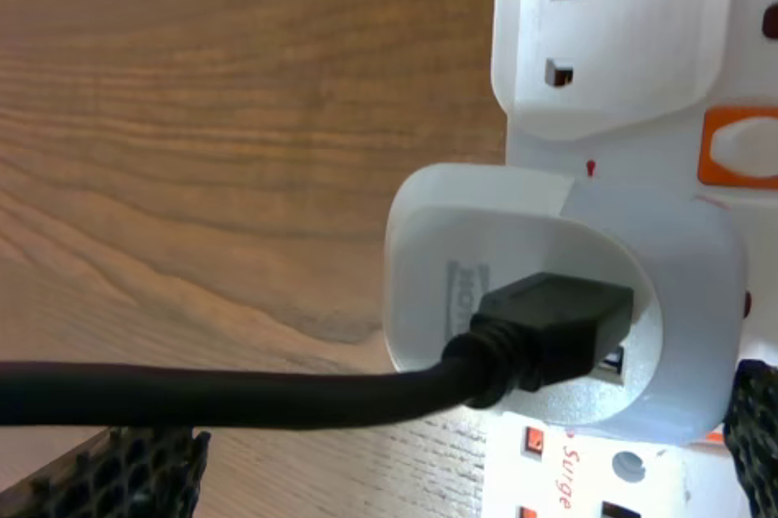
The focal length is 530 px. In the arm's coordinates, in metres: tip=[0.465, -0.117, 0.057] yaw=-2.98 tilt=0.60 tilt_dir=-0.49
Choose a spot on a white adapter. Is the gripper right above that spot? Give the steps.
White adapter: pixel (493, 225)
Where the gripper would land: (551, 337)
Gap right in the image ≈ 0.008 m (measured in the arm's xy plane; from this camera angle, the point appears left of the landing spot)
Gap up in the image ≈ 0.036 m
Image right, in the arm's axes = (cos(yaw), sin(yaw)) = (cos(-2.98), sin(-2.98)) = (-0.987, -0.161)
Image up, in the arm's axes = (-sin(yaw), cos(yaw)) = (0.161, -0.987)
Move = gap right * image right + gap up * image up = 0.008 * (-0.987, -0.161) + 0.036 * (0.161, -0.987) = (-0.002, -0.037) m
New position = tip + move = (0.465, -0.117) + (-0.002, -0.037) = (0.463, -0.154) m
Length of the move = sqrt((-0.002)^2 + (-0.037)^2) = 0.037 m
Lined up (within 0.02 m)? 0.037 >= 0.02, so no
